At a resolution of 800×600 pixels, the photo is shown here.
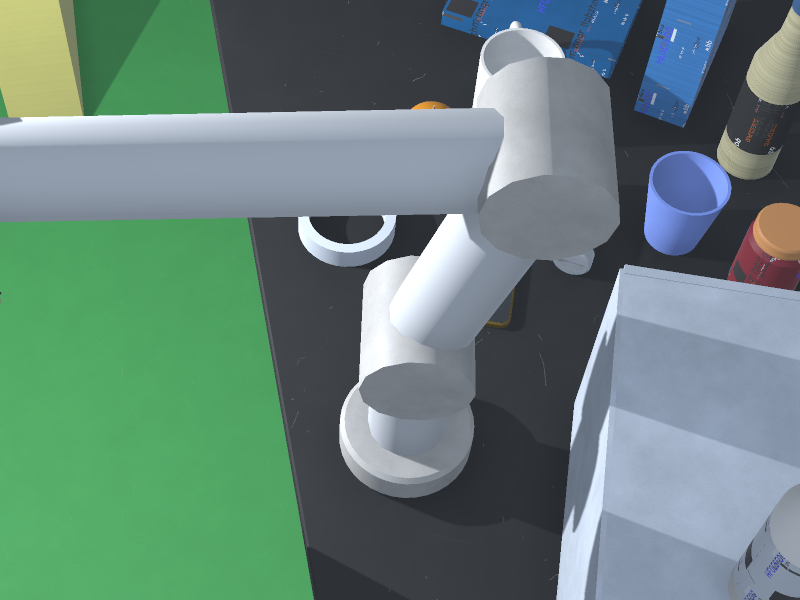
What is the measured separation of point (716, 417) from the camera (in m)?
0.985

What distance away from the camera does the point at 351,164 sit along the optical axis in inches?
33.20

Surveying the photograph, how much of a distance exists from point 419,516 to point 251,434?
37.41 inches

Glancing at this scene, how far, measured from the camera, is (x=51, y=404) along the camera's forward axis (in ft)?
6.858

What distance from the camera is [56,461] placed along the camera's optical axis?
6.685ft

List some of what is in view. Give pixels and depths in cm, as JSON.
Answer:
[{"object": "jar", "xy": [770, 249], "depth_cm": 122.8}]

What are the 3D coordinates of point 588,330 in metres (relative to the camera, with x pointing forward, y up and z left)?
(1.280, -0.029, -0.179)

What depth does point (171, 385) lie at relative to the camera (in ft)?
6.958

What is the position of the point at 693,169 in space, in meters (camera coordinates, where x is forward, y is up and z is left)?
(1.315, 0.128, -0.287)

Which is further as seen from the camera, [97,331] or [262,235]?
[97,331]

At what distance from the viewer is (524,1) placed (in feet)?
4.880

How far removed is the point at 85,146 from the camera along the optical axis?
84.9 cm

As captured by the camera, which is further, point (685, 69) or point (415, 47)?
point (415, 47)

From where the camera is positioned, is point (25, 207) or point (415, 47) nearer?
point (25, 207)

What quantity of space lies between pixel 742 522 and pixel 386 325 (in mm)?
296

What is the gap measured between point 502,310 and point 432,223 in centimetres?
12.5

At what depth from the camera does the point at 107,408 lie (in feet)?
6.864

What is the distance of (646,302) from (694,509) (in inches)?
6.84
